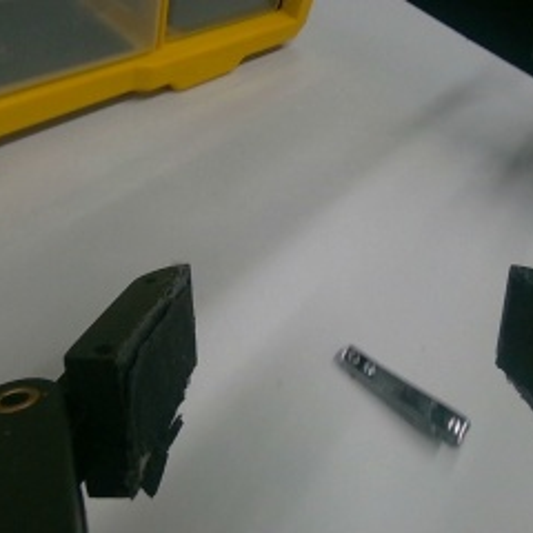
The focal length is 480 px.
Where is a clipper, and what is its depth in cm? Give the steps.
Pixel: (403, 394)
Edge pixels: (336, 357), (462, 436)
Size in pixels = sqrt((462 - 336)^2 + (436 - 357)^2) = 149 px
Actual size: about 5.9 cm
Distance from the camera = focal length * actual size / size in pixels = 480 * 5.9 / 149 = 19.0 cm
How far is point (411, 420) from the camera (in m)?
0.200
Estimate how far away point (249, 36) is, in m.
0.309
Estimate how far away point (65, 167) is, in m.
0.224
